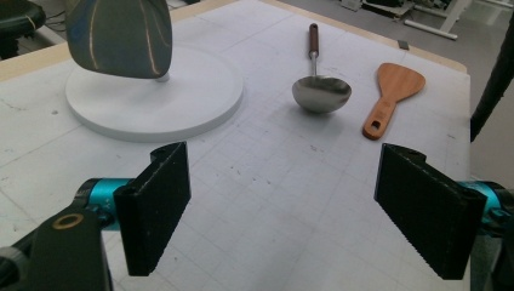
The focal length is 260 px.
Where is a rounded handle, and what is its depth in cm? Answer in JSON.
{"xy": [313, 28], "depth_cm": 50.7}
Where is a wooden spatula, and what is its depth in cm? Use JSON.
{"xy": [400, 81], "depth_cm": 41.9}
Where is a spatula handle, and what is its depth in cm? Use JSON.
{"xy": [377, 121], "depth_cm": 33.2}
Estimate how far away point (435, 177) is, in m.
0.08
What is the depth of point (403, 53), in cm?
52.7
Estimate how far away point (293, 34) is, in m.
0.52
